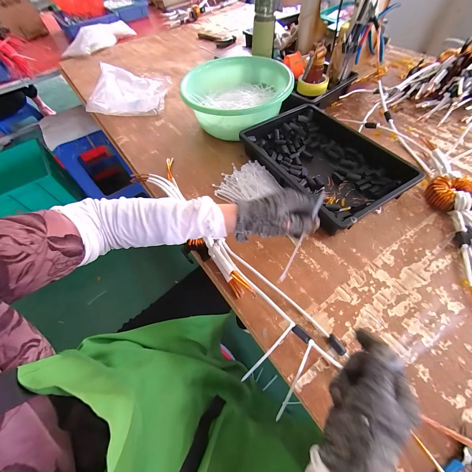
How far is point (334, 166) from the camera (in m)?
0.50
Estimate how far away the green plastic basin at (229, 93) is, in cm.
64.2
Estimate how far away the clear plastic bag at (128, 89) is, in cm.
74.6
